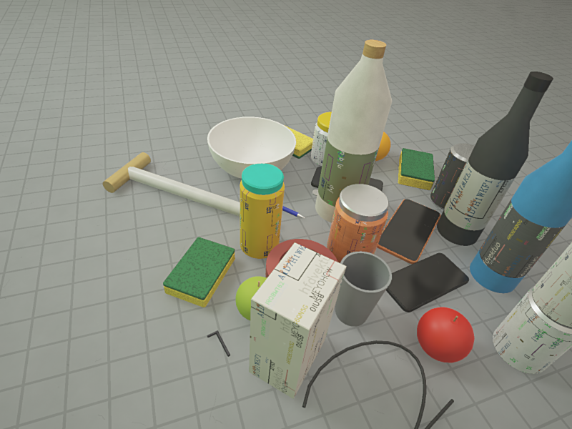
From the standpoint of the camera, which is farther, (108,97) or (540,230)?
(108,97)

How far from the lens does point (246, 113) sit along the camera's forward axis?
0.99 meters

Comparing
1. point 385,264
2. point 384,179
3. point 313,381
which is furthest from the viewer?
point 384,179

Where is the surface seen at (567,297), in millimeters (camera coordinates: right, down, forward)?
(315, 93, 425)

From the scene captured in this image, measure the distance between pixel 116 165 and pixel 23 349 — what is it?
407 mm

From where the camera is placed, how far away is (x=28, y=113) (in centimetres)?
90.9

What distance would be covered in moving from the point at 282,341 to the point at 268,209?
210 mm

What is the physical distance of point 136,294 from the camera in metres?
0.56

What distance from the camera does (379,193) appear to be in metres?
0.59

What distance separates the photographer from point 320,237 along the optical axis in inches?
26.75

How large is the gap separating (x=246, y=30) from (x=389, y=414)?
4.715ft

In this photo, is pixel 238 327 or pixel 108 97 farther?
pixel 108 97

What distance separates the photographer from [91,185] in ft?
2.41

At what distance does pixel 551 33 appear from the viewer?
181.1 centimetres

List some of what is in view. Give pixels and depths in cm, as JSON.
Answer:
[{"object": "bottle", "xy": [492, 167], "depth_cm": 58.4}, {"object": "phone", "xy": [425, 282], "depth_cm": 61.3}, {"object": "jar", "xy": [357, 220], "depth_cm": 56.3}]

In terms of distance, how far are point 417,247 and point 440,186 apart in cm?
15.4

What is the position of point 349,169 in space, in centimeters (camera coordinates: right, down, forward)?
(10.4, -7.4, 62.6)

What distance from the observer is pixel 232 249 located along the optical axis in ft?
2.00
